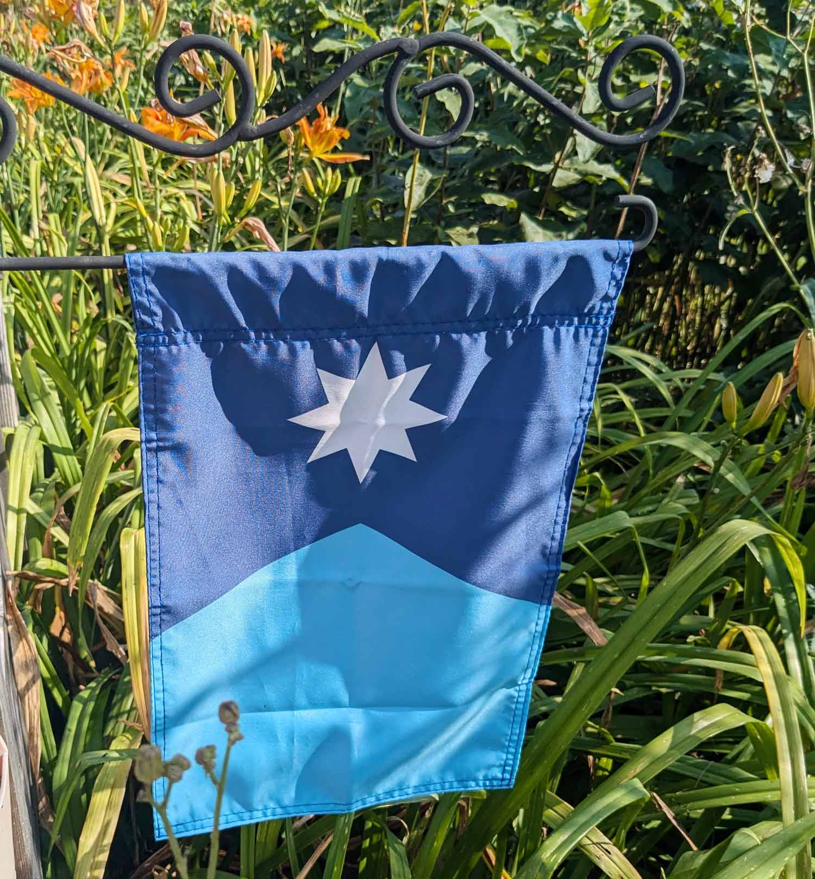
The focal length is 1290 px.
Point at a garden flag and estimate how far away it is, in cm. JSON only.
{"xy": [356, 509], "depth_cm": 100.0}
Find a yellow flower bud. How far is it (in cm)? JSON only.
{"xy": [264, 68], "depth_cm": 122.6}
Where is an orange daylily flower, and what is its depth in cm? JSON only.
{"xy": [174, 124], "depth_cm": 128.8}
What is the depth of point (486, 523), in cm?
102.7
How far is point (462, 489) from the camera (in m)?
1.01
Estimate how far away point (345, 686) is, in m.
1.04
